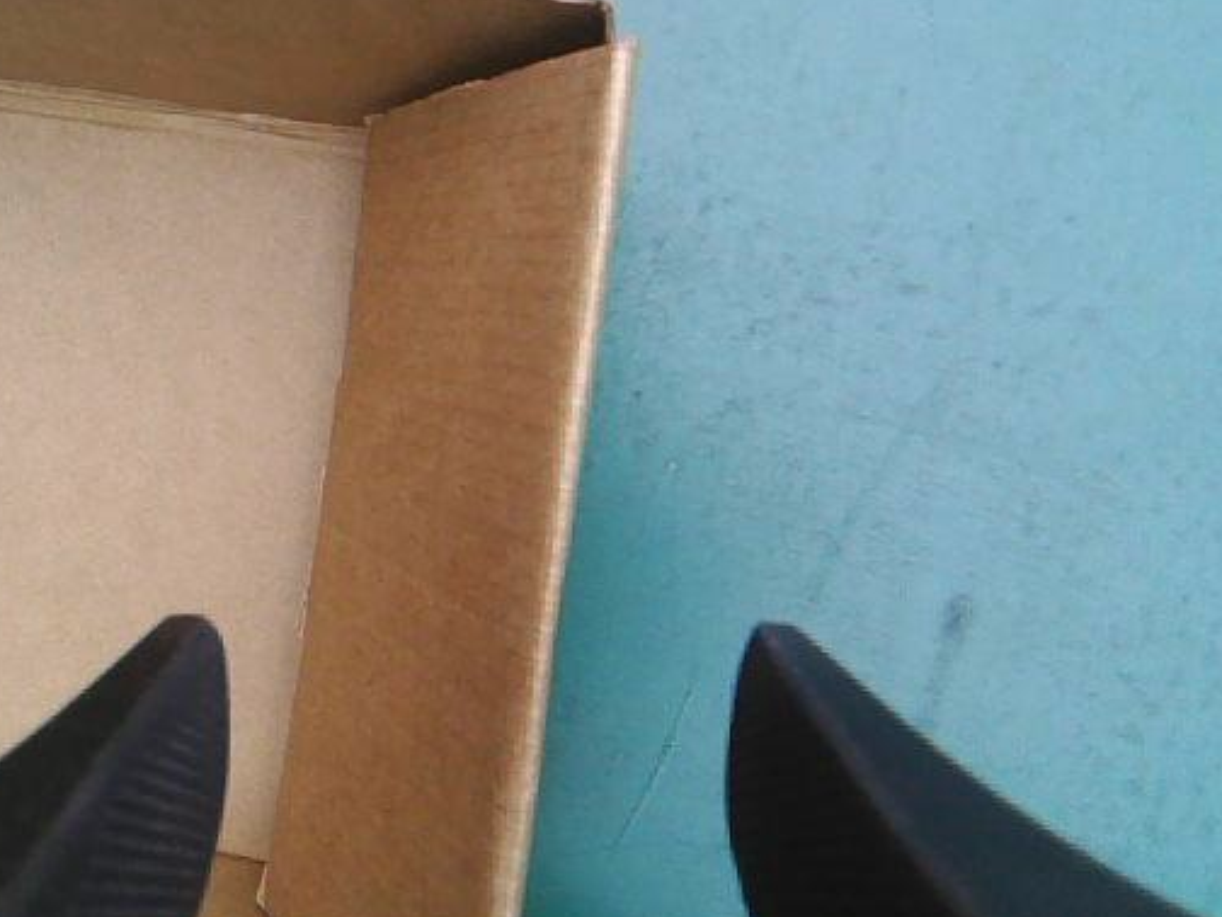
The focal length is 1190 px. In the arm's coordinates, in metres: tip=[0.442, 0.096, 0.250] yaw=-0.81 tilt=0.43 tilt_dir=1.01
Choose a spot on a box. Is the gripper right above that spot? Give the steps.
Box: at (146, 265)
Spot straight below the gripper: (512, 632)
Gap right in the picture ≈ -0.094 m
Gap up in the picture ≈ 0.069 m
Picture right, in the arm's axes = (cos(yaw), sin(yaw)) = (cos(-0.81), sin(-0.81)) = (0.689, -0.724)
Picture up, in the arm's axes = (-sin(yaw), cos(yaw)) = (0.724, 0.689)
Move = gap right * picture right + gap up * picture up = -0.094 * (0.689, -0.724) + 0.069 * (0.724, 0.689) = (-0.015, 0.116) m
New position = tip + move = (0.442, 0.096) + (-0.015, 0.116) = (0.427, 0.212) m
Distance to move = sqrt((-0.015)^2 + 0.116^2) = 0.117 m
Lined up (within 0.02 m)? 0.117 >= 0.02, so no
